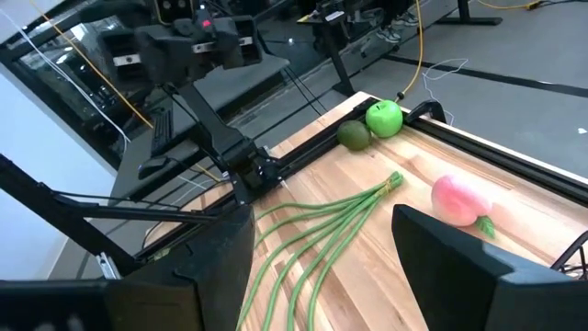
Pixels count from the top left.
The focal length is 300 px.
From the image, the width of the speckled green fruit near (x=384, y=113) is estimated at 7.9 centimeters.
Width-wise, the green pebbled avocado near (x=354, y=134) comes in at 7.7 centimeters.
